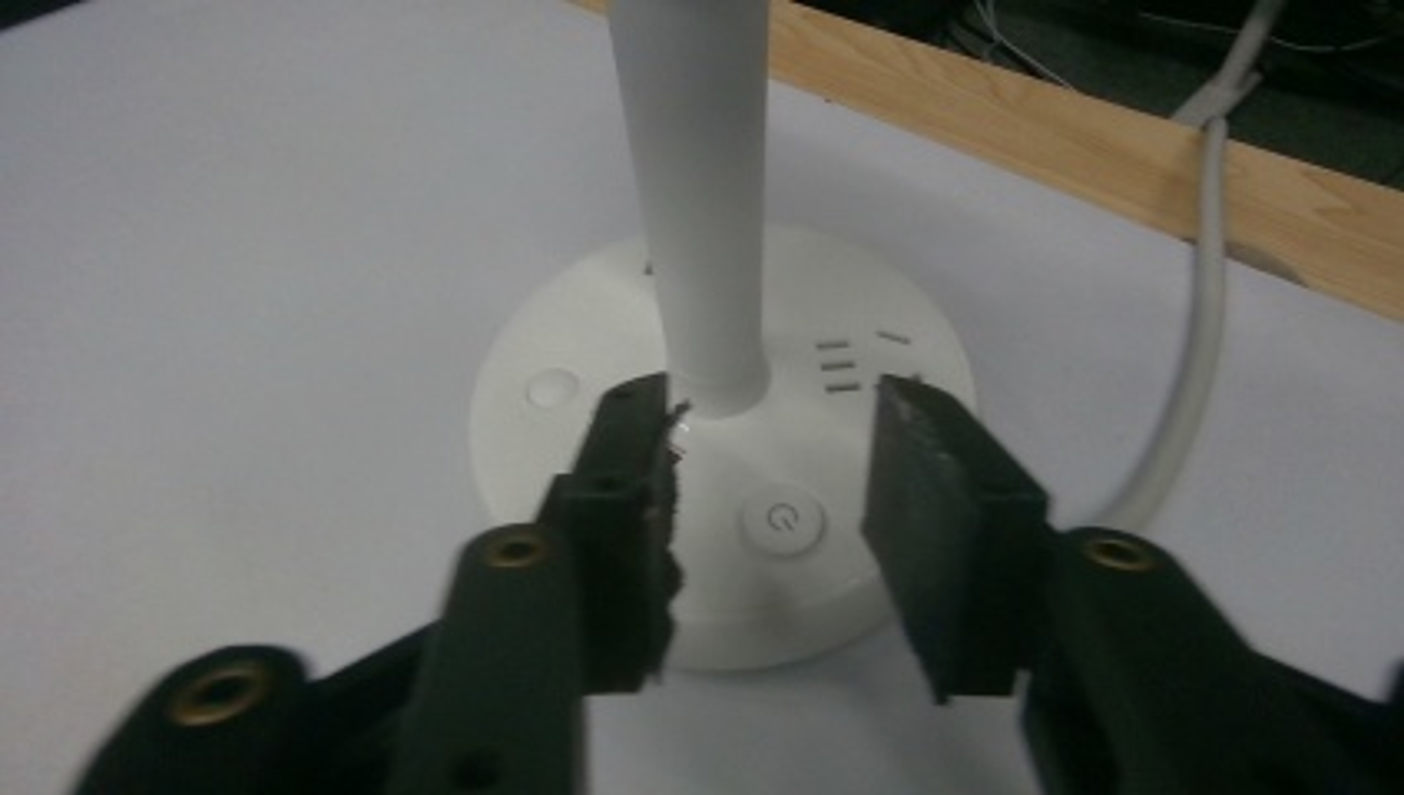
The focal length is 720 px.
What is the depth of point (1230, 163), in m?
0.281
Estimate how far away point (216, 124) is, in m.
0.311
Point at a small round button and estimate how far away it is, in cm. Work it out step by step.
Location: (783, 515)
Opposite edges: (743, 520), (822, 520)
Size in the image = 822 - 743 = 79 px
Real size ≈ 1.6 cm
Depth = focal length · real size / size in the image = 720 · 1.6 / 79 = 14.6 cm
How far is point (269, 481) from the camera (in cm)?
19.2
